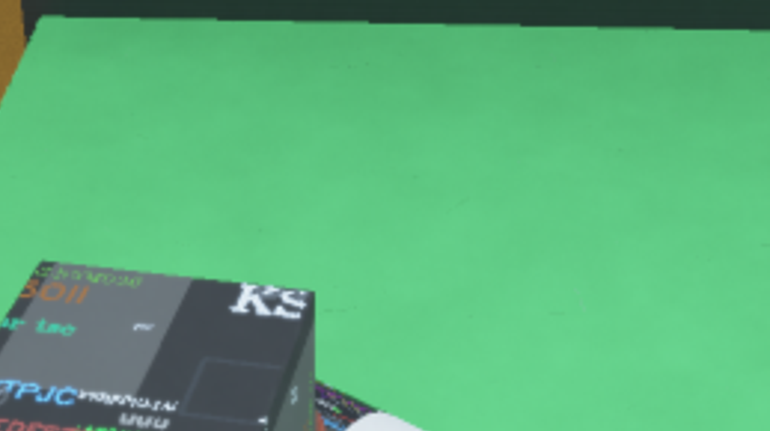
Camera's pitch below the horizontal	31 degrees
